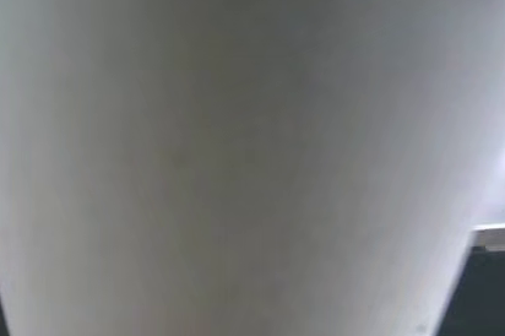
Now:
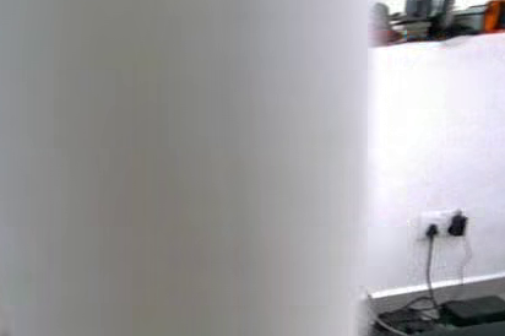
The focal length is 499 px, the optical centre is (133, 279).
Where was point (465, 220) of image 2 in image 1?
hidden
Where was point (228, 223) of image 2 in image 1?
out of view
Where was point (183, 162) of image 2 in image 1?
out of view
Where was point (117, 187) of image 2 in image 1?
out of view
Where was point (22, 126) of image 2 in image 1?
out of view
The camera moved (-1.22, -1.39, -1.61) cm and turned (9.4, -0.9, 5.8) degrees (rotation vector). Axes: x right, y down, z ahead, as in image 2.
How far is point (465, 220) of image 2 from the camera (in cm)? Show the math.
In image 1: hidden, so can't triangulate
Depth by eye ≈ 146.1 cm
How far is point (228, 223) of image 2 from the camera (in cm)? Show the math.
In image 1: out of view, so can't triangulate
Depth by eye ≈ 5.7 cm
